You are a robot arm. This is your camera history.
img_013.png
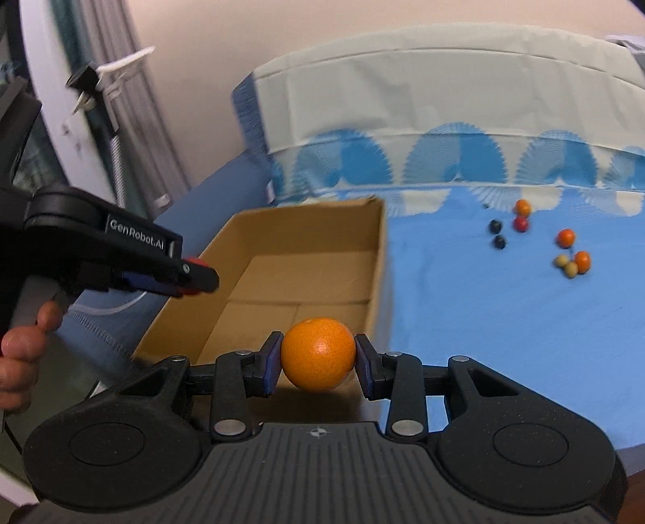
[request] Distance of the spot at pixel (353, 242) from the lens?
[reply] Approximately 53.3 centimetres
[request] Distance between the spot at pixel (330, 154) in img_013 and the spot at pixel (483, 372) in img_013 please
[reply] Approximately 72.7 centimetres
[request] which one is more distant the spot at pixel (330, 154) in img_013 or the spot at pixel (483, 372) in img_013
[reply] The spot at pixel (330, 154) in img_013
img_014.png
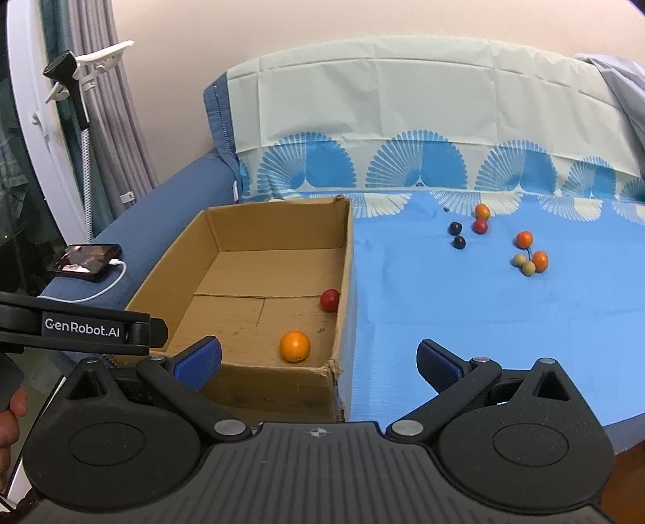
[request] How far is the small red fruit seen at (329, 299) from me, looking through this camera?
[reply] Approximately 42.7 centimetres
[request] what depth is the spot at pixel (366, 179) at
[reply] Approximately 75.3 centimetres
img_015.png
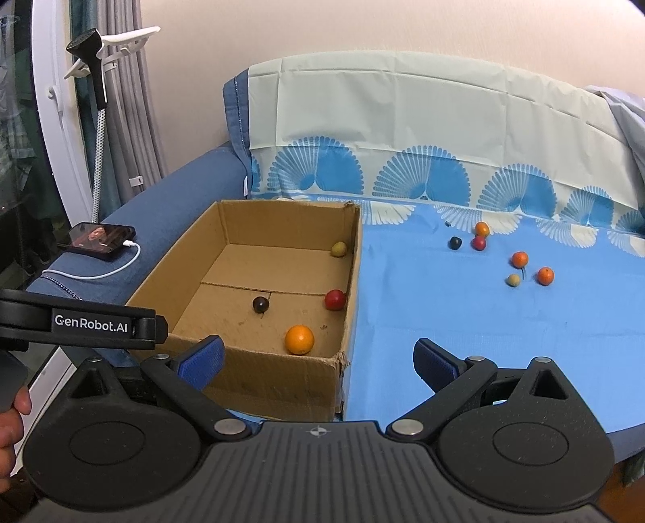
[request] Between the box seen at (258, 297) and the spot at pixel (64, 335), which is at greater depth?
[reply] The box seen at (258, 297)
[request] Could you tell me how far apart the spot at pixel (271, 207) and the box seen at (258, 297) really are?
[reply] Approximately 18.6 centimetres
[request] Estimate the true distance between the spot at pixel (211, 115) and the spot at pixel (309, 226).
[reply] Approximately 70.5 centimetres
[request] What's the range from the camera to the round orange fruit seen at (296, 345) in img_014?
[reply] Approximately 35.2 centimetres
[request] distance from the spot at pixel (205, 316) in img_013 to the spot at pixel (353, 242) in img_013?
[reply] Approximately 28.4 centimetres
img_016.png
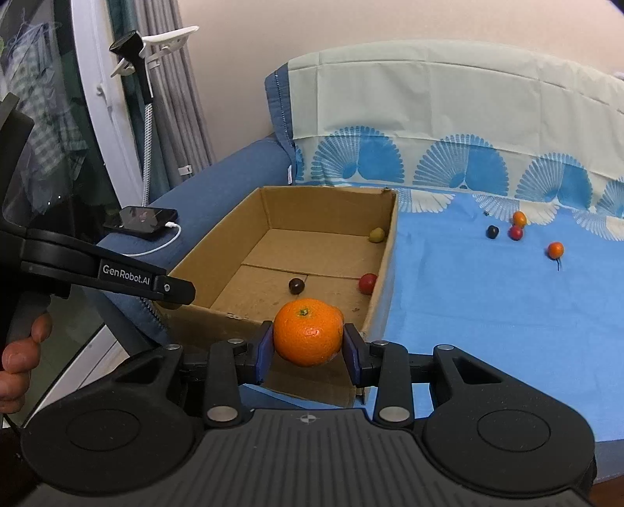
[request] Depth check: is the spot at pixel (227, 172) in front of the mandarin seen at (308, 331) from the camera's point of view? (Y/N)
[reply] N
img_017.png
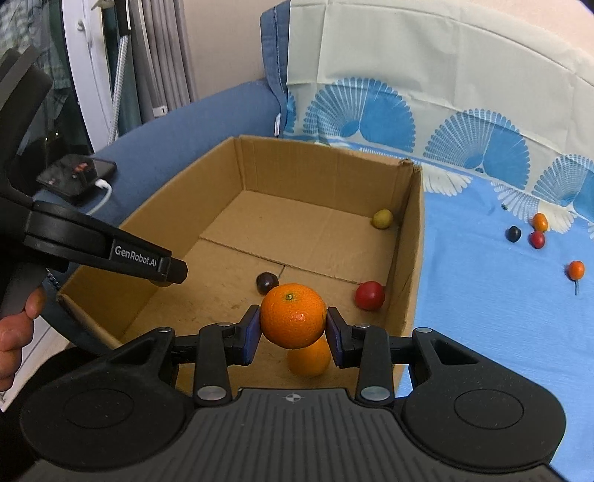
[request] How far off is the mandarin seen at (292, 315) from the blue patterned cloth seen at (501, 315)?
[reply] Approximately 33.1 centimetres
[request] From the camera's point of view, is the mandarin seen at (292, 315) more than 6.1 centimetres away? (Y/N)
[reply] Y
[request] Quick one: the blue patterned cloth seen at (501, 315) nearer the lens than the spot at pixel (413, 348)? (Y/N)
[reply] N
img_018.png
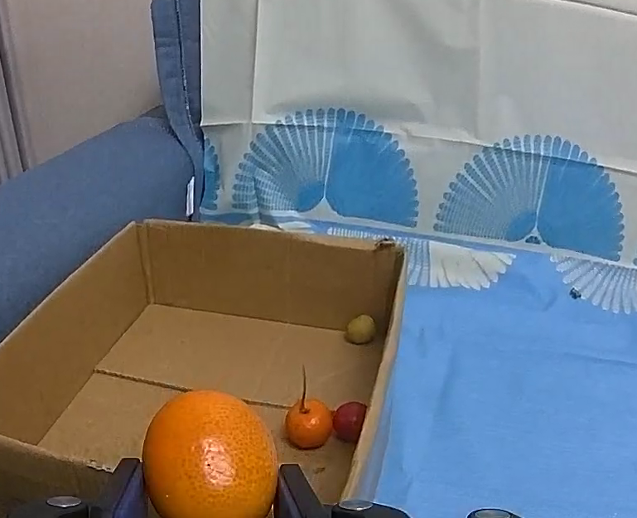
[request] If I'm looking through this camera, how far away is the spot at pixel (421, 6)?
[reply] Approximately 79.0 centimetres
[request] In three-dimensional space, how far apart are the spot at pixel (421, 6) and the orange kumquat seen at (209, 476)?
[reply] Approximately 79.1 centimetres
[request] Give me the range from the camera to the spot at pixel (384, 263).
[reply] Approximately 58.8 centimetres
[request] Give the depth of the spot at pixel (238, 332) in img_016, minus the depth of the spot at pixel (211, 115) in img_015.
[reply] -63.1 centimetres
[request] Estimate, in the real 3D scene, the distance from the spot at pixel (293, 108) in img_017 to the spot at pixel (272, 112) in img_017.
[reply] Approximately 6.1 centimetres
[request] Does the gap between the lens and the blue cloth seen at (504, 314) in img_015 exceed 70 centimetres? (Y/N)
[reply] N
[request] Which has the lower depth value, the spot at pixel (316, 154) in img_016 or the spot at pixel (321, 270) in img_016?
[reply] The spot at pixel (321, 270) in img_016
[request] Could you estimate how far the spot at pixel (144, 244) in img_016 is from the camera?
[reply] Approximately 41.2 centimetres
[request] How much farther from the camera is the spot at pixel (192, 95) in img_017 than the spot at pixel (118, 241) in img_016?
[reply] 48.7 centimetres
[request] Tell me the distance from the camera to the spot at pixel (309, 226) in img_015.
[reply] Approximately 56.4 centimetres
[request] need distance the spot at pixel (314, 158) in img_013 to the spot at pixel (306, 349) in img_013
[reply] Approximately 69.5 centimetres
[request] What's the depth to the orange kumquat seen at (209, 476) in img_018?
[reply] Approximately 12.3 centimetres
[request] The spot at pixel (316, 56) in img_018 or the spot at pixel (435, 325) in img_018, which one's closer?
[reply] The spot at pixel (435, 325) in img_018
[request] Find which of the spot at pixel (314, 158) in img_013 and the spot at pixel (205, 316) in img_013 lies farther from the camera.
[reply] The spot at pixel (314, 158) in img_013
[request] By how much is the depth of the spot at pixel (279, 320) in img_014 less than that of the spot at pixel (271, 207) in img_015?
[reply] 12.0 centimetres
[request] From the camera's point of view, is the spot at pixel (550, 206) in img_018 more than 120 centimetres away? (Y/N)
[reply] N
